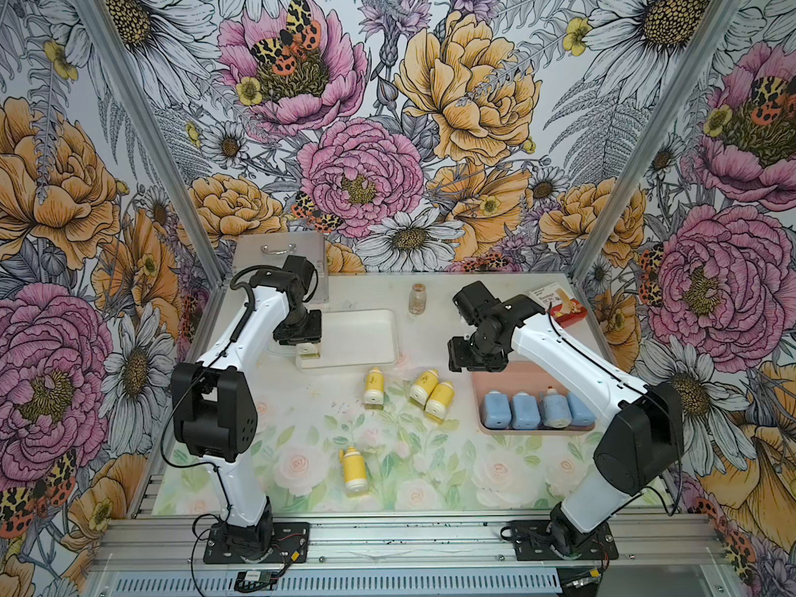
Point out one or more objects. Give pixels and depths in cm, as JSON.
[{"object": "small glass bottle", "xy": [417, 301], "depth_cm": 112.7}, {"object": "aluminium rail frame", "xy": [708, 538], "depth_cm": 78.3}]
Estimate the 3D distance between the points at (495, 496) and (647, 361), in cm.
53.1
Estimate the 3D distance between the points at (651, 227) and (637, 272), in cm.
11.9
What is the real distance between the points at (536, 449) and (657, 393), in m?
0.47
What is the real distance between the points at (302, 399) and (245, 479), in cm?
41.4
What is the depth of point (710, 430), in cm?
78.0
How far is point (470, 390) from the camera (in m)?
0.99
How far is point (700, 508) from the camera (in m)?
0.81
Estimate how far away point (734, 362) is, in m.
0.72
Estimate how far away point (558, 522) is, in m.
0.67
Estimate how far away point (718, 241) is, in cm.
75.5
